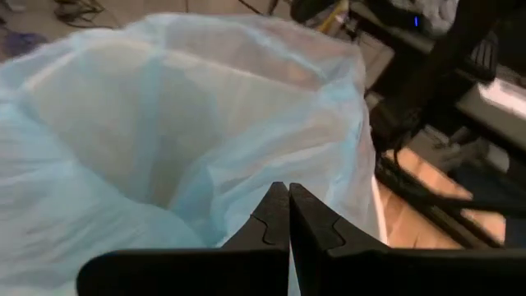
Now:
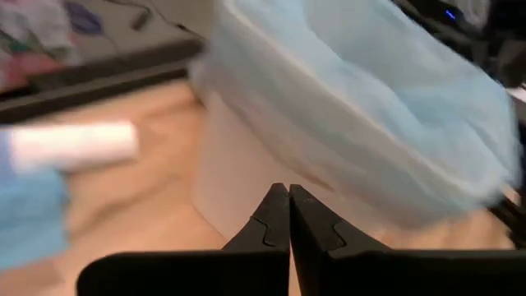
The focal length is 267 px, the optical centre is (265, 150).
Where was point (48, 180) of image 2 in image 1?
out of view
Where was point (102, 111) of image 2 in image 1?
out of view
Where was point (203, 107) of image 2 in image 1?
hidden
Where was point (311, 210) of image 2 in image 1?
on the gripper
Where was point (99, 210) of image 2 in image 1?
out of view
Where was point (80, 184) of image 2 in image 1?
out of view
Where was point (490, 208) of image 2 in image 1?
hidden
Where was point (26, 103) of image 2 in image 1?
out of view
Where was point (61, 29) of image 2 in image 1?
out of view
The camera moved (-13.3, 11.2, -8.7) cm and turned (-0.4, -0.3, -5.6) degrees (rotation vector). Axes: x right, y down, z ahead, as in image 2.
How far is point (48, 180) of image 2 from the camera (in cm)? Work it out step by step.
In image 1: out of view, so can't triangulate
Depth ≈ 30.9 cm
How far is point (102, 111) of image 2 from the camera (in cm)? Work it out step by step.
In image 1: out of view, so can't triangulate
Depth ≈ 42.8 cm
